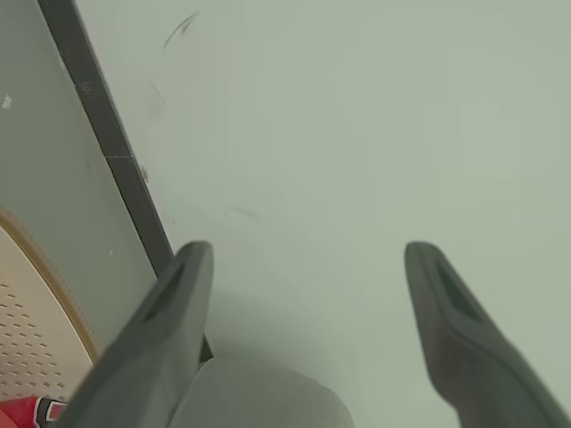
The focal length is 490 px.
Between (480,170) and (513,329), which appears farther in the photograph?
(513,329)

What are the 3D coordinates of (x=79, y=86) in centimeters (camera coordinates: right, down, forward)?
(-25.9, -16.1, 62.4)

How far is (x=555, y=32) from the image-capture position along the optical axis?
1.474ft

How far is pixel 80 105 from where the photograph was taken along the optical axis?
63.8 centimetres

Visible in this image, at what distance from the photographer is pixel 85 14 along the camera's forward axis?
0.571 m

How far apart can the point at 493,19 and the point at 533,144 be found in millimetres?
148

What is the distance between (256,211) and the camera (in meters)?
0.678

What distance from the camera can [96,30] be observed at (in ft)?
1.903

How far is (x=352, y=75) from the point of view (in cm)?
53.0

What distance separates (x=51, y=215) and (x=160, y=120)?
17.3 centimetres

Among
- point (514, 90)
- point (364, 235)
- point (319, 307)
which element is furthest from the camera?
point (319, 307)

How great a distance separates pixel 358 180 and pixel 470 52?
20.1 centimetres

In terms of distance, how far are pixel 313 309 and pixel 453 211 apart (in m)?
0.277

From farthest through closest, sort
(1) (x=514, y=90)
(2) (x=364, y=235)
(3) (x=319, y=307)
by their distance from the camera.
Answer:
(3) (x=319, y=307) → (2) (x=364, y=235) → (1) (x=514, y=90)

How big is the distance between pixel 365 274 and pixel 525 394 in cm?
63.3

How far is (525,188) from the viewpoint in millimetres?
552

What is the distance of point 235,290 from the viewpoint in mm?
781

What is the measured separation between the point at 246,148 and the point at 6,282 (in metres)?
0.309

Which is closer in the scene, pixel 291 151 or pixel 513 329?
pixel 291 151

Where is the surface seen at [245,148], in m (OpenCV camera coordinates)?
(-0.050, -0.083, 0.623)

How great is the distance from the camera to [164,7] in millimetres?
541

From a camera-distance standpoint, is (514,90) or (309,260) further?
(309,260)

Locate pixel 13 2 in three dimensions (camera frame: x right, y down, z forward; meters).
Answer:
(-0.298, -0.232, 0.534)
